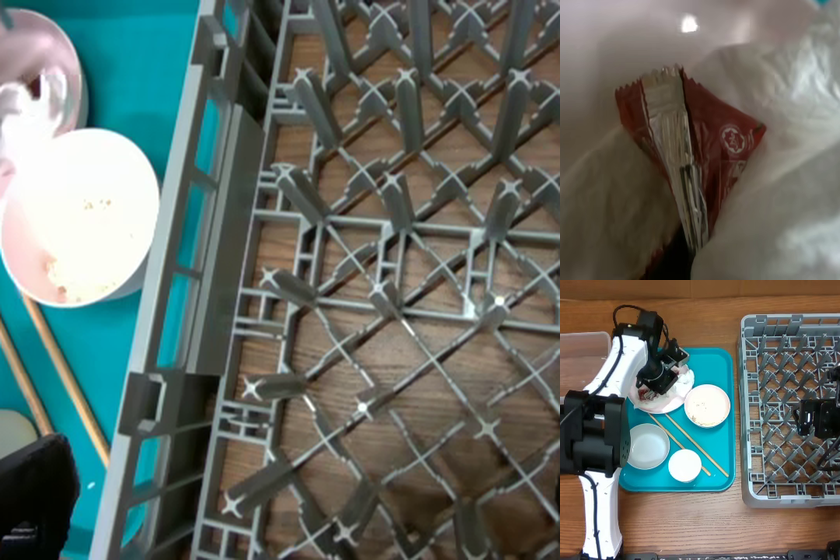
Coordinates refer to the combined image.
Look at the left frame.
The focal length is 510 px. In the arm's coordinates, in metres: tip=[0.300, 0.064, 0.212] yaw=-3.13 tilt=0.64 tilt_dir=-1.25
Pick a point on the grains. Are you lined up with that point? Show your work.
Grains: pixel (63, 268)
Going straight down, the gripper lands at: (394, 398)
Gap right in the picture ~ -0.228 m
Gap up in the picture ~ 0.084 m
Picture right, in the arm's axes = (cos(yaw), sin(yaw)) = (cos(-3.13), sin(-3.13)) = (-1.000, -0.012)
Picture up, in the arm's axes = (-sin(yaw), cos(yaw)) = (0.012, -1.000)
Move = gap right * picture right + gap up * picture up = -0.228 * (-1.000, -0.012) + 0.084 * (0.012, -1.000) = (0.229, -0.081) m
Target = tip + move = (0.300, 0.064) + (0.229, -0.081) = (0.529, -0.017) m
Distance to move = sqrt(0.229**2 + (-0.081)**2) = 0.243 m
Lined up (within 0.02 m)? 0.243 >= 0.02, so no
